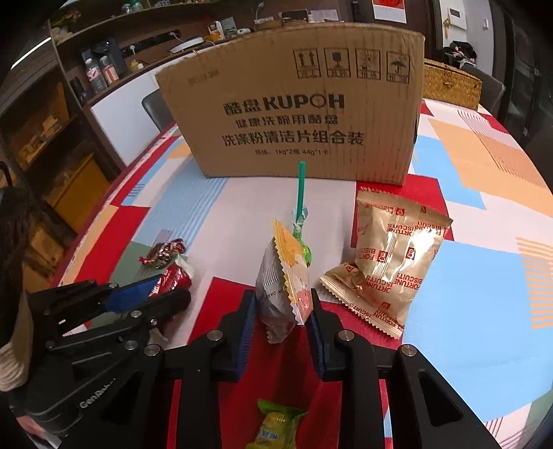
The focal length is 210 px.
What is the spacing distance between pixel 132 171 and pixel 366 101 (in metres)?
0.433

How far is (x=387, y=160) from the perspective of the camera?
0.165 metres

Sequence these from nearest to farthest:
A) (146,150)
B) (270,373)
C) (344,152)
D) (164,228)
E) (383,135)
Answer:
(270,373)
(383,135)
(344,152)
(164,228)
(146,150)

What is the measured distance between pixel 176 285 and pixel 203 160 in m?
0.154

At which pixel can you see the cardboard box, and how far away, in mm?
(297, 117), 155 mm

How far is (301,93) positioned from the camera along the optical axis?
13.5cm

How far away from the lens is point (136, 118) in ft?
2.468

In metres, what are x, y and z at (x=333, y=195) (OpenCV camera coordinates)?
(0.051, -0.040, 0.197)

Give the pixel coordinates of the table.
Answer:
[466,276]

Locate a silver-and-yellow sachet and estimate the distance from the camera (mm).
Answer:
(283, 280), 95 mm

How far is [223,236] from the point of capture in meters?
0.195

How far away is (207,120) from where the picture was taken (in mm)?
174

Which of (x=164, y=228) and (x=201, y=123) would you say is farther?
(x=164, y=228)

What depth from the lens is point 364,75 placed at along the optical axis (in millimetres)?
107

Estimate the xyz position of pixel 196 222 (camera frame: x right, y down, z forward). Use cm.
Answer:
(-8.9, -1.6, 21.4)

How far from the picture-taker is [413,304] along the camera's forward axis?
0.125 metres

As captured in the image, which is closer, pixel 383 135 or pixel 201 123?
pixel 383 135

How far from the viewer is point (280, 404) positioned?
107 millimetres

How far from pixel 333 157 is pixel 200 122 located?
0.436 feet

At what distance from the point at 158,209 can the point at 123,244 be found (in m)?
0.068
